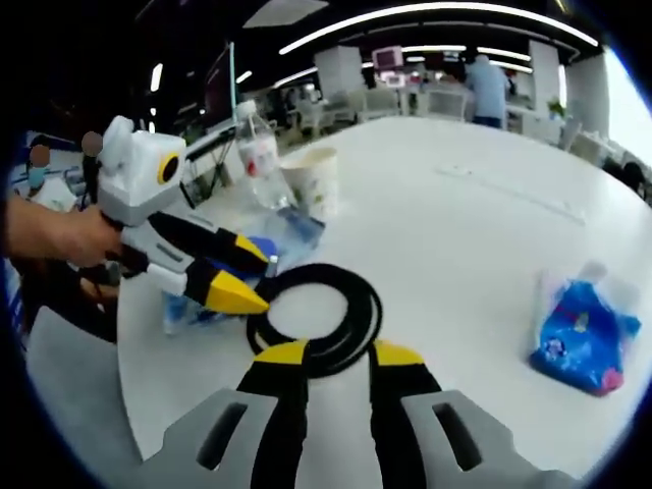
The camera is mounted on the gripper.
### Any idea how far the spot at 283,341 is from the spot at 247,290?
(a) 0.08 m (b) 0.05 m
b

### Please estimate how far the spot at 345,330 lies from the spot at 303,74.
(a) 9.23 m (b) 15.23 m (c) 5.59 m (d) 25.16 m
c

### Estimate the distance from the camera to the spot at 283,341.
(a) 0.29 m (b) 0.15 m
b

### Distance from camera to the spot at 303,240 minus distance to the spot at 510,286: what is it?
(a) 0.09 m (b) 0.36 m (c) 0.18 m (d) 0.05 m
a

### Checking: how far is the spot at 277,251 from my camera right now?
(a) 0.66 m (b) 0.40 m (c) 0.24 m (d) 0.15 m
c

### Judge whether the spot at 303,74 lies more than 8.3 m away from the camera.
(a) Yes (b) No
b

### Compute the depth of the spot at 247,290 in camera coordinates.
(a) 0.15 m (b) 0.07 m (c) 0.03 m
a

